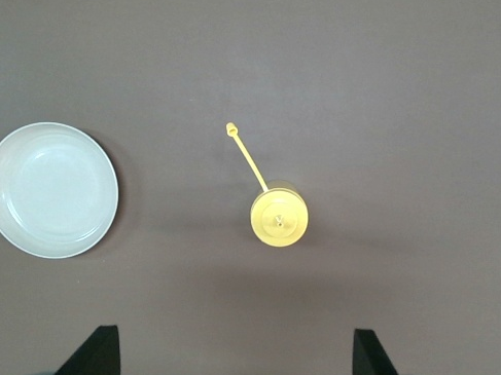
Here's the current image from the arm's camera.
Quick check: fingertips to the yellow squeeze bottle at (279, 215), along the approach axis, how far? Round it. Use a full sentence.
Along where the gripper points, the separation between its tips and the yellow squeeze bottle at (279, 215) is 26 centimetres.
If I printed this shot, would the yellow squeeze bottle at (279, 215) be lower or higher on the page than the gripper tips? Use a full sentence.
In the shot, the yellow squeeze bottle at (279, 215) appears higher than the gripper tips.
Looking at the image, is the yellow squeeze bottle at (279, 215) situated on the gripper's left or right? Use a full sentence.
Compared with the jaws, the yellow squeeze bottle at (279, 215) is off to the right.
